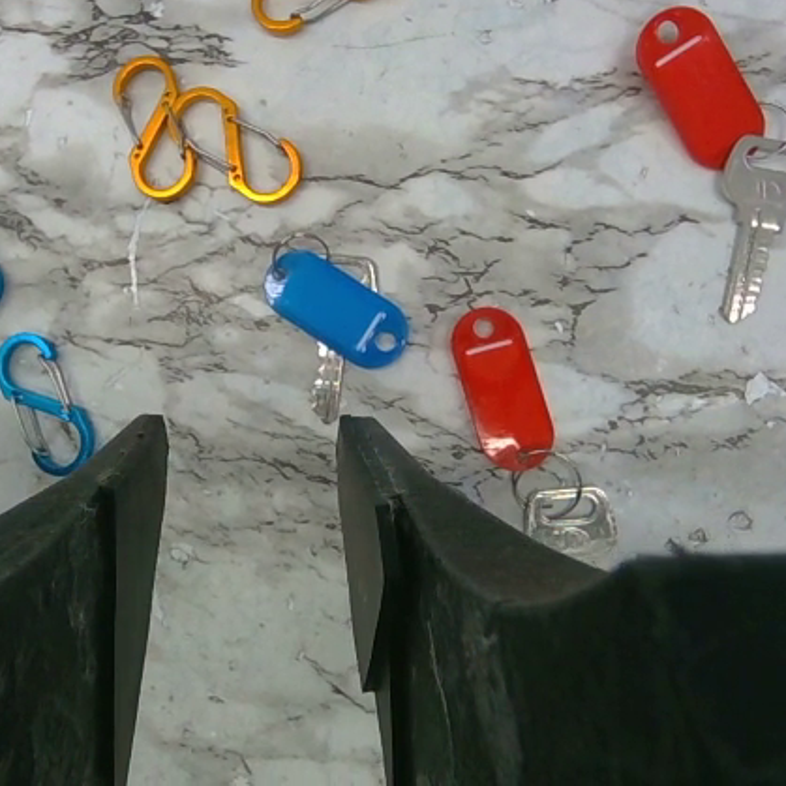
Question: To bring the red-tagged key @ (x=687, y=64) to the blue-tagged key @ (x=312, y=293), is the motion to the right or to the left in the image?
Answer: left

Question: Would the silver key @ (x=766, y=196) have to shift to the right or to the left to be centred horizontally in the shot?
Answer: left

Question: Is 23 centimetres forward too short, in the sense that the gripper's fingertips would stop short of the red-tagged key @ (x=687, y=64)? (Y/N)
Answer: N

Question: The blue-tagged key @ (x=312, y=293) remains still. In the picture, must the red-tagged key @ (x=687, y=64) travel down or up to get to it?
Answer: down

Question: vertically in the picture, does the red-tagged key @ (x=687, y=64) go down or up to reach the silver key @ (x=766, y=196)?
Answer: down

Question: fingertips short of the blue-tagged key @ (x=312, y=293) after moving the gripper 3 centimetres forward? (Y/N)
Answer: Y

